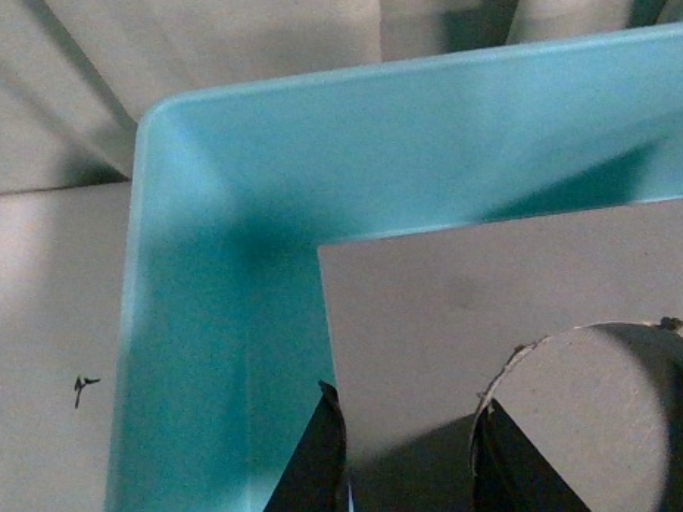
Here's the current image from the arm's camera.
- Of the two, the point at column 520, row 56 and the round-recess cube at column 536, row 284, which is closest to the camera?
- the round-recess cube at column 536, row 284
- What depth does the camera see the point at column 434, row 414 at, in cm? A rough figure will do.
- 9 cm
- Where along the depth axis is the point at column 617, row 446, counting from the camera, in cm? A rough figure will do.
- 10 cm
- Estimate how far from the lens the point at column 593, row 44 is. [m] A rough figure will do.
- 0.20 m
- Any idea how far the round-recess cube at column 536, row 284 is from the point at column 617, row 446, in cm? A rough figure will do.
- 3 cm
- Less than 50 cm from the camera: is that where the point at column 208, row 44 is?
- yes
